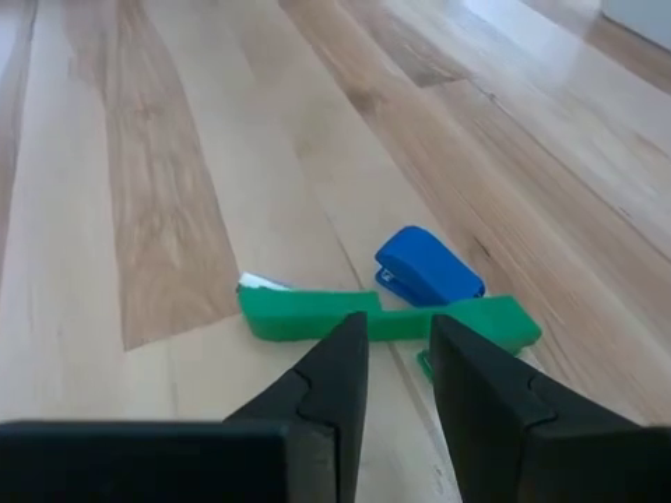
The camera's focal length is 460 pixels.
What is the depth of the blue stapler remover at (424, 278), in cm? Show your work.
Physical size ≈ 2.4 cm
Opposite edges: (406, 299), (450, 251)
Size in pixels = √((450 - 406)² + (299 - 251)²) = 65 px
Depth = focal length · physical size / size in pixels = 460 · 2.4 / 65 = 17.0 cm
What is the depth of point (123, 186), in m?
0.22
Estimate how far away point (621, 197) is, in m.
0.21
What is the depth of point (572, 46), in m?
0.30
